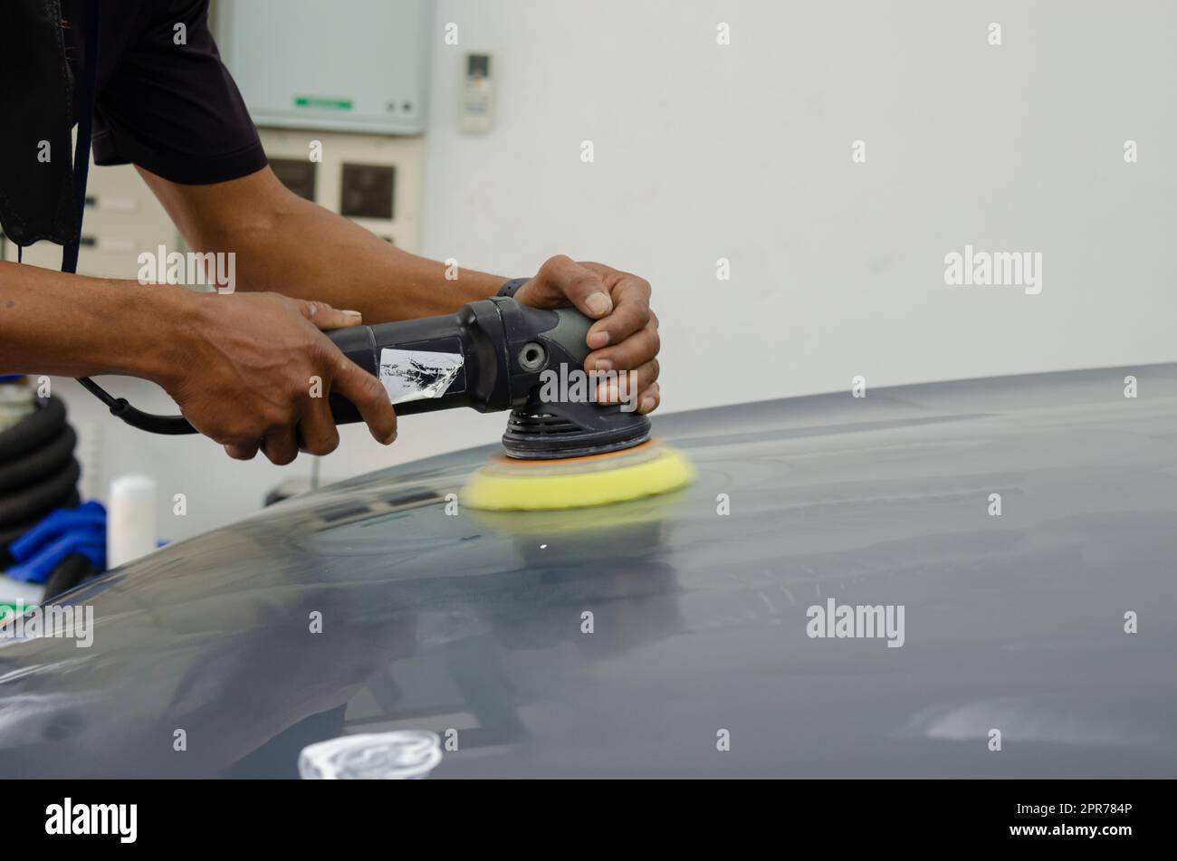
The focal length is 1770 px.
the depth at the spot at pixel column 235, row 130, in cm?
144.8 centimeters
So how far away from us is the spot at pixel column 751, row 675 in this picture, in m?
0.842 meters
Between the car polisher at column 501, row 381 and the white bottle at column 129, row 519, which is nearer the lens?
the car polisher
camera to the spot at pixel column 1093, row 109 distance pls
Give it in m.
2.504 meters
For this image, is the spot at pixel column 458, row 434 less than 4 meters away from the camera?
yes
